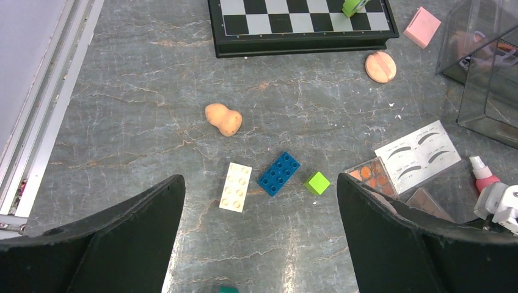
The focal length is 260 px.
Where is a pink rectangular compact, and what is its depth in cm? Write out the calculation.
Position in the image: (419, 32)
Opposite edges: (411, 20), (433, 34)
Apparent span = sqrt((433 - 411)^2 + (34 - 20)^2) = 26 px
Physical span ≈ 5.0 cm
Depth = focal length * physical span / apparent span = 260 * 5.0 / 26 = 50.0 cm
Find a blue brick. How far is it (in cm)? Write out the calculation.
Position in the image: (281, 170)
Opposite edges: (264, 189), (293, 158)
Apparent span = sqrt((293 - 264)^2 + (189 - 158)^2) = 42 px
Physical span ≈ 6.4 cm
Depth = focal length * physical span / apparent span = 260 * 6.4 / 42 = 39.6 cm
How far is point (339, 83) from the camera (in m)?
0.453
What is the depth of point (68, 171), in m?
0.345
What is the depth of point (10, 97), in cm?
35.1
